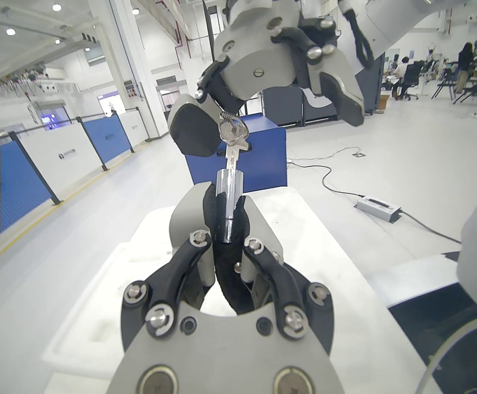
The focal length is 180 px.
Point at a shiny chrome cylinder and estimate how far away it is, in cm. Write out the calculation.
Position in the image: (229, 190)
Opposite edges: (227, 243), (230, 169)
Size in the image = √((230 - 227)² + (243 - 169)²) = 74 px
Real size ≈ 4.8 cm
Distance = focal length · real size / size in the image = 180 · 4.8 / 74 = 11.7 cm
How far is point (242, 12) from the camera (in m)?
0.13
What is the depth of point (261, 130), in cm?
66.9
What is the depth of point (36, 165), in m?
2.66
